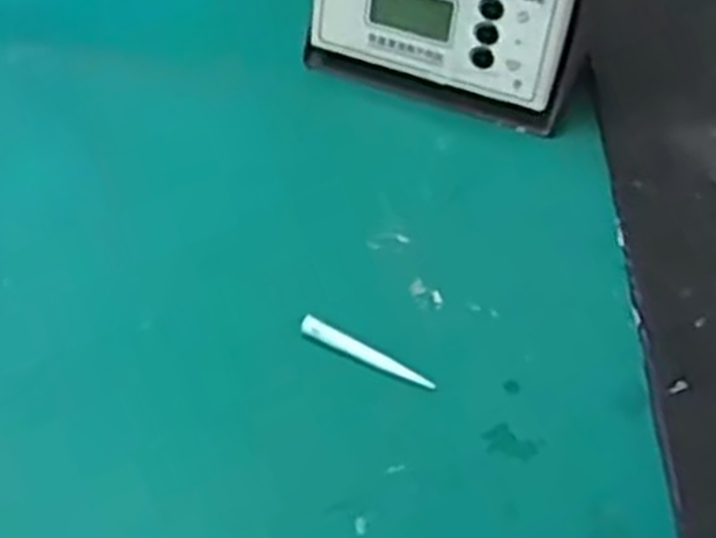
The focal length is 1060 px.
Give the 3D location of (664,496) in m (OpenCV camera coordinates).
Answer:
(0.130, 0.095, 0.470)

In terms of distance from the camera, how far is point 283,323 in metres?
0.522

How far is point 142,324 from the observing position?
51.5 centimetres

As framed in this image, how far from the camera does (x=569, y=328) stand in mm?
531

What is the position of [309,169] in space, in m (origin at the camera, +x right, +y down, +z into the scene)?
(-0.027, -0.055, 0.586)

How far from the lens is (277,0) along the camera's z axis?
2.233 ft

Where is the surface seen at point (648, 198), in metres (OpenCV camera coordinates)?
(0.159, -0.040, 0.588)

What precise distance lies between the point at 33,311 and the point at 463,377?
210 millimetres

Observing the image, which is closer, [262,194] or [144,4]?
[262,194]

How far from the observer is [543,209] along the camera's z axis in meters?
0.583

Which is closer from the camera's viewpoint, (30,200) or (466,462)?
(466,462)

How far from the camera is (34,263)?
20.94 inches

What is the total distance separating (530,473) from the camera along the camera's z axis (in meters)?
0.478

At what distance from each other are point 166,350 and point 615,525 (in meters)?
0.214

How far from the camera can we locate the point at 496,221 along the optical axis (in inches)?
22.73

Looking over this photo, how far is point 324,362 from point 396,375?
3.4cm

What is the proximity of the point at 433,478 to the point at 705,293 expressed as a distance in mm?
178

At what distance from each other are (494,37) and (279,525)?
30.0cm

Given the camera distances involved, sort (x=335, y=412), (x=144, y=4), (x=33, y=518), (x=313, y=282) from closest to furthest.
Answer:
(x=33, y=518) < (x=335, y=412) < (x=313, y=282) < (x=144, y=4)

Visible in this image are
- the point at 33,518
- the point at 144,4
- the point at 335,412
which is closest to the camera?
the point at 33,518

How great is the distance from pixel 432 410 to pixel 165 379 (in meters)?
0.124

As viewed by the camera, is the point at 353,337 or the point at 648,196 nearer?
the point at 353,337

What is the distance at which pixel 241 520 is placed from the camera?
45.1cm
